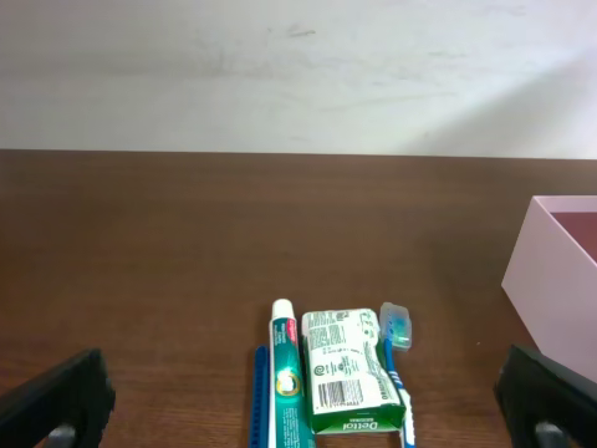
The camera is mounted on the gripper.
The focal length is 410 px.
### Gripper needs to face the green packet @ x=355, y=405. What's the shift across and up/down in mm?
right: 28, then down: 124

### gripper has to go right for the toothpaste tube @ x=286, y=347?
no

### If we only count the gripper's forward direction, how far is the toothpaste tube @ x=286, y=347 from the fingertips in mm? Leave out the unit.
145

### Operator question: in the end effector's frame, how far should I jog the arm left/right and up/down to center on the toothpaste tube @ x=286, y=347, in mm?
left: 14, then down: 129

